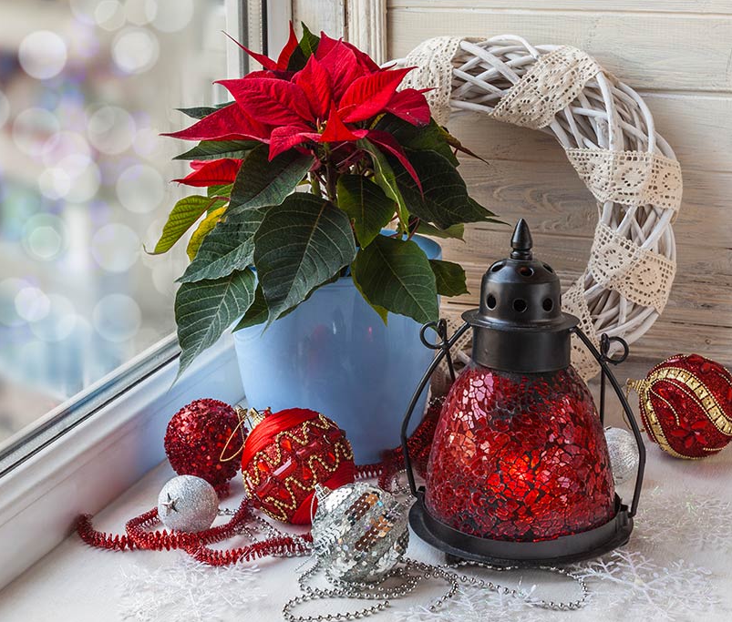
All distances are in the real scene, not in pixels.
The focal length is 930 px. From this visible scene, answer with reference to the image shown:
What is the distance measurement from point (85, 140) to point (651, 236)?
61 centimetres

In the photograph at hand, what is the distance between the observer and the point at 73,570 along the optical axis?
2.54 feet

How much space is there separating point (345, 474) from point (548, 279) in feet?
0.83

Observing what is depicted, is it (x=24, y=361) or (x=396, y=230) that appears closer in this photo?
(x=24, y=361)

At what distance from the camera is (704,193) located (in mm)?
1147

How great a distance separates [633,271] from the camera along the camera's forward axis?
104 centimetres

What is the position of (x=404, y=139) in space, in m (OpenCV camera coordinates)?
(0.04, -0.16, 0.89)

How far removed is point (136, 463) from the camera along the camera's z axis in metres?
0.95

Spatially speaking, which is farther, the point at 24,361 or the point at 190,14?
the point at 190,14

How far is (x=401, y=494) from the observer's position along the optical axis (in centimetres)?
91

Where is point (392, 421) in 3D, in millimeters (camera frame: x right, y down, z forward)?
(27, 113, 957)

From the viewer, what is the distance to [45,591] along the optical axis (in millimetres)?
742

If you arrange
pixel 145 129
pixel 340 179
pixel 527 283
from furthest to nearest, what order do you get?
pixel 145 129 → pixel 340 179 → pixel 527 283

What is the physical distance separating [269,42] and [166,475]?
61cm

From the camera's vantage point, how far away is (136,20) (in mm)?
986

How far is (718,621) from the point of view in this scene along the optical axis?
0.69 metres

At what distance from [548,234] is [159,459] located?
56 centimetres

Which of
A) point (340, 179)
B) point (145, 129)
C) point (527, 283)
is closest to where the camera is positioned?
point (527, 283)

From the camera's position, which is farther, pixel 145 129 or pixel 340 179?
pixel 145 129

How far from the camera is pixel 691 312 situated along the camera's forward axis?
1183 millimetres

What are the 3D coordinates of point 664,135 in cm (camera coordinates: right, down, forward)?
(36, -21, 114)

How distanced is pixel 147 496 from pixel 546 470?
0.41m

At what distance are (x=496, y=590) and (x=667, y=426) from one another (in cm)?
32
